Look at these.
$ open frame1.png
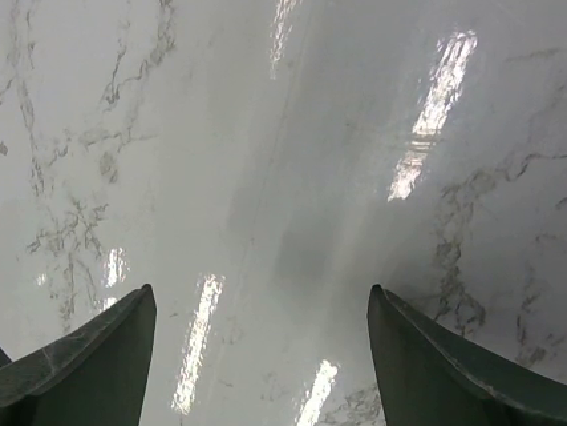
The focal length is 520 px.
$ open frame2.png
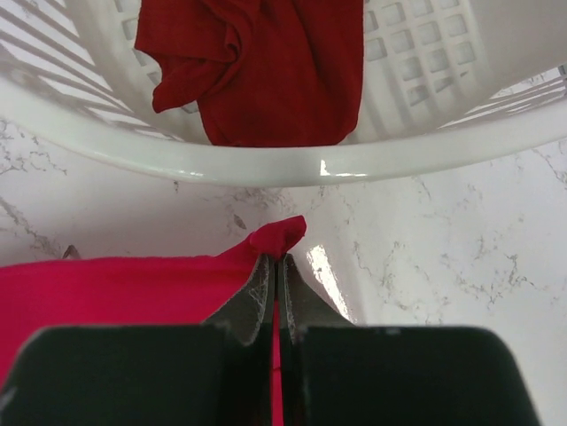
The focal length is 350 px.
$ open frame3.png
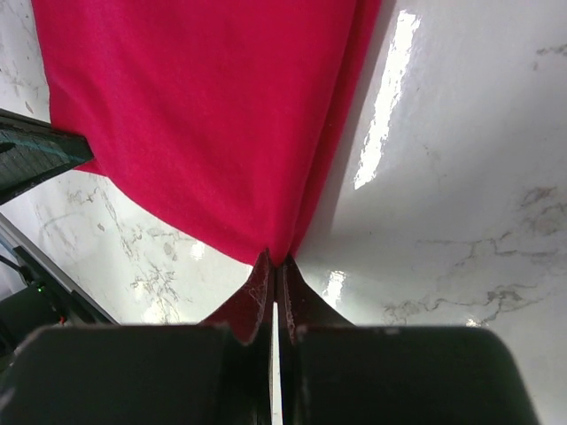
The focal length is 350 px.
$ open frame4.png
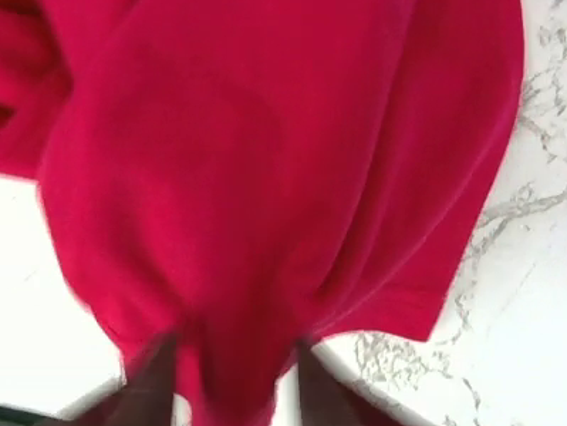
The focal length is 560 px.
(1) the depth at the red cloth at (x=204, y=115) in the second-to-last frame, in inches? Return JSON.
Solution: {"estimate_in": 5.4}
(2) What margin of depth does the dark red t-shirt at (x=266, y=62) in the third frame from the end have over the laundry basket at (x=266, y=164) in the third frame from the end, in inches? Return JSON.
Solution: {"estimate_in": 5.1}
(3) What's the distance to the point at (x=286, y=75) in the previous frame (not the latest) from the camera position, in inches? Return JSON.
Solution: {"estimate_in": 4.3}
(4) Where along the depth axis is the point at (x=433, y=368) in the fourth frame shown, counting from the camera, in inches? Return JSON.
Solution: {"estimate_in": 9.1}
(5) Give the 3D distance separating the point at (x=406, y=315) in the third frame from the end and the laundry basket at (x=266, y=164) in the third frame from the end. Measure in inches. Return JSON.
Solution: {"estimate_in": 8.5}
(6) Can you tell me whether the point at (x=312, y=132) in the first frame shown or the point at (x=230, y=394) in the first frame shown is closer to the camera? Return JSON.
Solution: {"estimate": "point at (x=312, y=132) in the first frame shown"}
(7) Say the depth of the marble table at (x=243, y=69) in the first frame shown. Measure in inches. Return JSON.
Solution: {"estimate_in": 6.5}
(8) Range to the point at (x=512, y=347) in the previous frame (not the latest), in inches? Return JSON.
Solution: {"estimate_in": 4.2}
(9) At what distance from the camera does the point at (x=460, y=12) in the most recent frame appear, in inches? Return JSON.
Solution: {"estimate_in": 6.7}
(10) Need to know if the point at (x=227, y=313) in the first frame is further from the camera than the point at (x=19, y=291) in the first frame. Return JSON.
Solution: {"estimate": false}
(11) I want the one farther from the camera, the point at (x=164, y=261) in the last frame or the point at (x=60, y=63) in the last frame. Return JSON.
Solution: {"estimate": "point at (x=60, y=63) in the last frame"}
